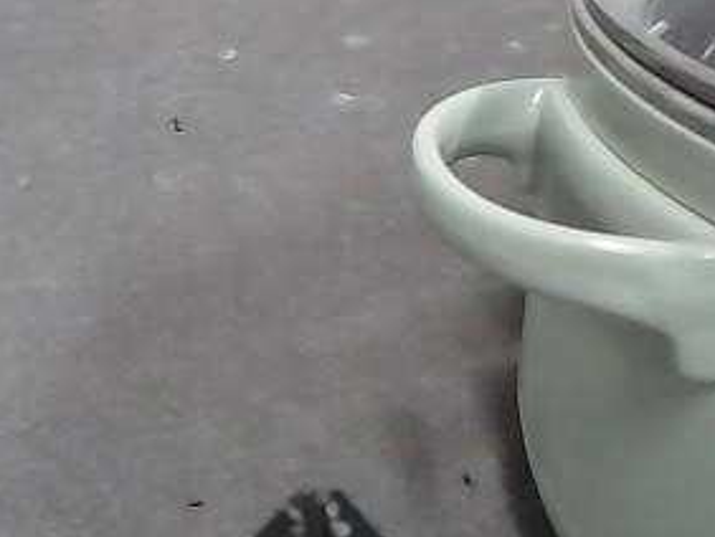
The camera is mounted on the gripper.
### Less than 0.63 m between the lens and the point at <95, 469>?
Yes.

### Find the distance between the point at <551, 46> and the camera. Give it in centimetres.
I'd estimate 56.5 cm.

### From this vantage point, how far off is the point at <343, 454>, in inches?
That's 12.5 in.

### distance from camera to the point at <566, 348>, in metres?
Roughly 0.238 m.

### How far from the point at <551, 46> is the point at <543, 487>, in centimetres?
The distance is about 33.6 cm.

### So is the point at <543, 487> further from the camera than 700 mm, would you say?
No.

